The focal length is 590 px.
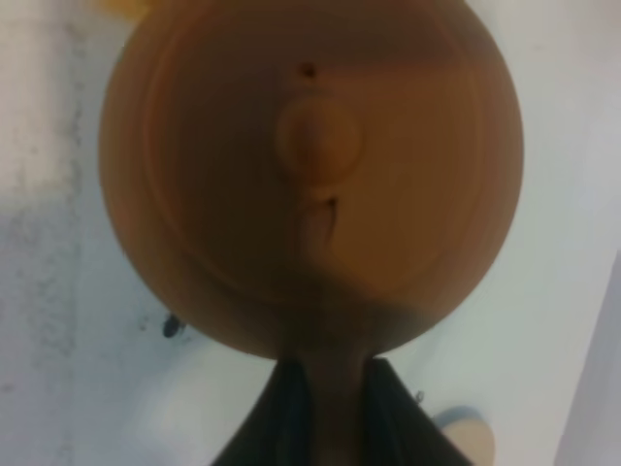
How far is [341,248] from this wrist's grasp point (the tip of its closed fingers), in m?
0.028

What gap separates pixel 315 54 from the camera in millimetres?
132

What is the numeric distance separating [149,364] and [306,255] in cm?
10.7

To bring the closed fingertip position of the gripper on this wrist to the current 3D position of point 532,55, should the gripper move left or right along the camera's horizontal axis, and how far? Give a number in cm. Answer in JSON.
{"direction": "right", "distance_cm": 10.4}

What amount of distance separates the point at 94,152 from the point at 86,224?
0.073 ft

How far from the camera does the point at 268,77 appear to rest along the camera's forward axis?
0.131m

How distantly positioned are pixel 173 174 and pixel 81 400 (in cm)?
10.5

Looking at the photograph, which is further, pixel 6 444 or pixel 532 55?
pixel 532 55

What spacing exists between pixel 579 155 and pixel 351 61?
26.3 centimetres

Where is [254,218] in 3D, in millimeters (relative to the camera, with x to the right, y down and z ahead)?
(-13, -3, 129)

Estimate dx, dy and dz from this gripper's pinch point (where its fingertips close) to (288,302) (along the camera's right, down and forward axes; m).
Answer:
(-0.008, -0.015, 0.007)

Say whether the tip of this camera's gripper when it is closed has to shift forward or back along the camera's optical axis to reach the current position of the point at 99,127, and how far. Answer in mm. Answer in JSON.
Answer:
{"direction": "forward", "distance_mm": 34}

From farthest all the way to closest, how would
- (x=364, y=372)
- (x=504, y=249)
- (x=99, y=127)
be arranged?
(x=504, y=249)
(x=99, y=127)
(x=364, y=372)

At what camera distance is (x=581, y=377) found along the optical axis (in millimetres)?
467

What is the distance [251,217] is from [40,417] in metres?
0.113

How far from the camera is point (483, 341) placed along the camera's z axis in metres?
0.350

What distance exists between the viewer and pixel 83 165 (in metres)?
0.172

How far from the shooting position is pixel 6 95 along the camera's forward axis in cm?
15.4

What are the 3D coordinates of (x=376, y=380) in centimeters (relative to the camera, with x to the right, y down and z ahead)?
(1.1, 2.6, 10.4)

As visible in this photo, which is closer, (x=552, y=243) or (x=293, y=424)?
(x=293, y=424)

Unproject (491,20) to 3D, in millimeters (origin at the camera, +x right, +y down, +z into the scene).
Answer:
(79, -94, 263)

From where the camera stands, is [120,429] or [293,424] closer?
[293,424]

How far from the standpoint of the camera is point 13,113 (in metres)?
0.156

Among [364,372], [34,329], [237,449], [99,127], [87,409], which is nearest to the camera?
[237,449]

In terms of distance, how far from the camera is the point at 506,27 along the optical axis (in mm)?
272

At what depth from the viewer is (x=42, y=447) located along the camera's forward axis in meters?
0.194

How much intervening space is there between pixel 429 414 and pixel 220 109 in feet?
0.850
